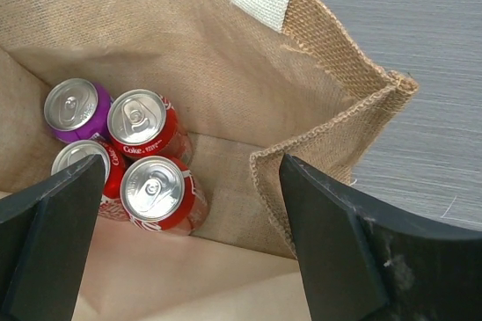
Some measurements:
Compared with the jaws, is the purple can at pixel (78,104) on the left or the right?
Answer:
left
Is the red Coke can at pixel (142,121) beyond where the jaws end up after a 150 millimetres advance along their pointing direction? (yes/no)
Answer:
No
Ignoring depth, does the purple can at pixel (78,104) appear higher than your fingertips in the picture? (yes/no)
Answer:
Yes
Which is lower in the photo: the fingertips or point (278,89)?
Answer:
The fingertips
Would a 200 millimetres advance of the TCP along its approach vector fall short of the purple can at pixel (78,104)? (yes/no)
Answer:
No
